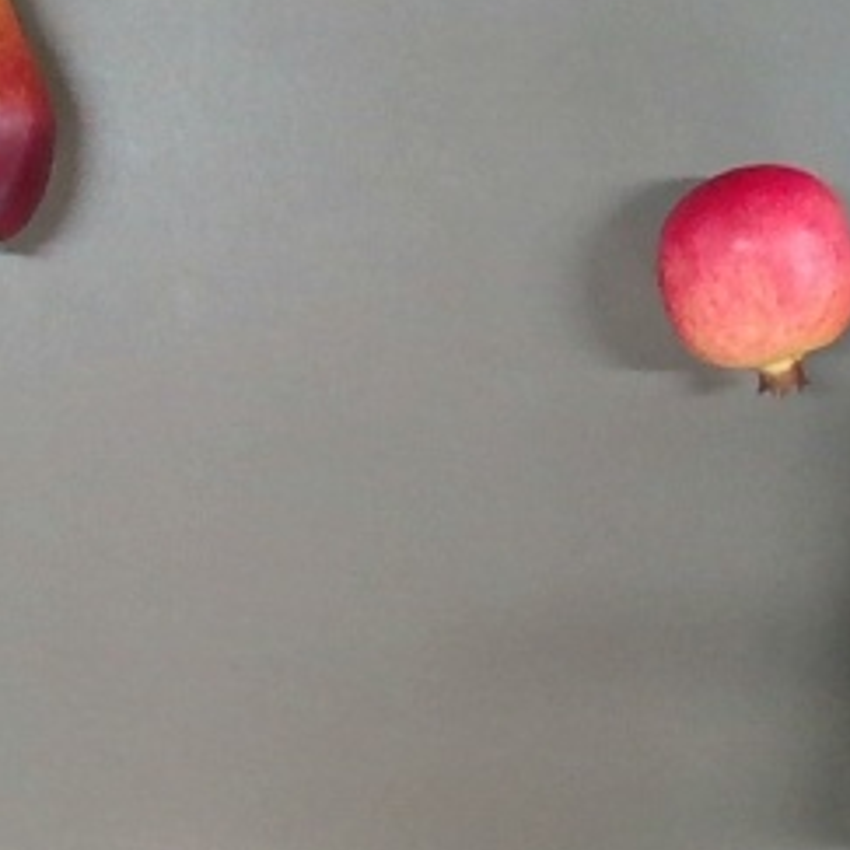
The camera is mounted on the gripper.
To grasp the pomegranate @ x=760, y=267, the gripper must open about 0.08m.
Looking through the camera, the pomegranate @ x=760, y=267 is about 0.49m away.
